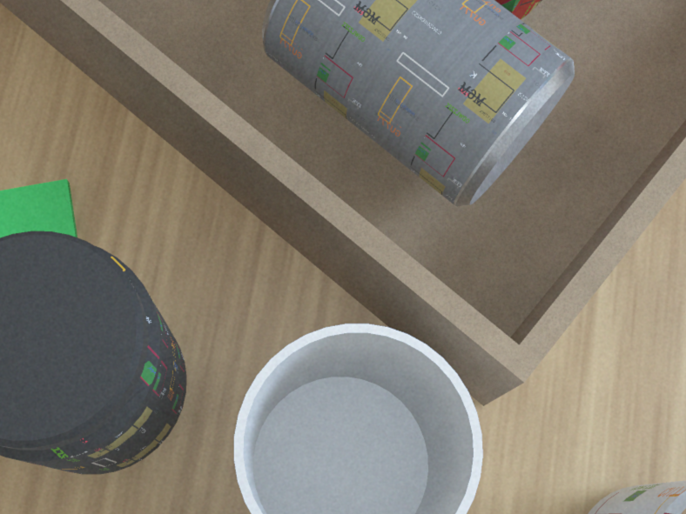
### Can you see whether the can at (425, 78) or the jar at (80, 357) is farther from the camera?
the can

### Between pixel (419, 147) and pixel (289, 286), which is further from where the shot was taken?
pixel (289, 286)

### distance from camera to pixel (471, 42)?
35.9cm

